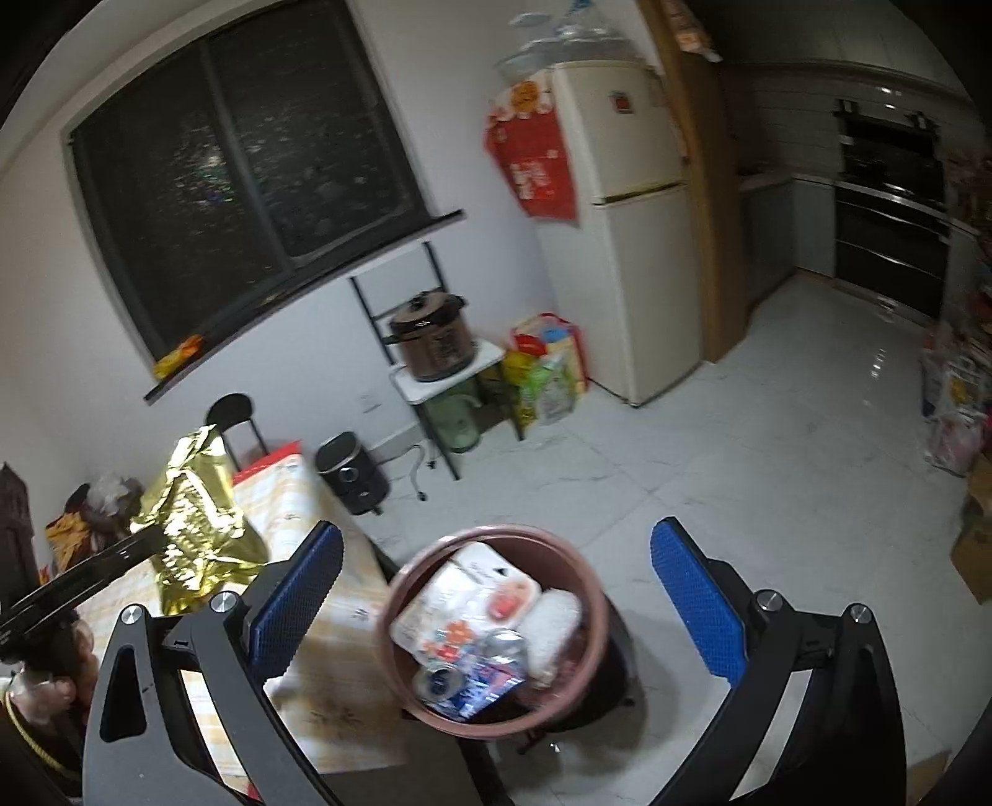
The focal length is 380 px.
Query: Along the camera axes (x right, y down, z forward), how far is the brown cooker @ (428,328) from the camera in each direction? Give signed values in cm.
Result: (-21.5, -27.2, 121.4)
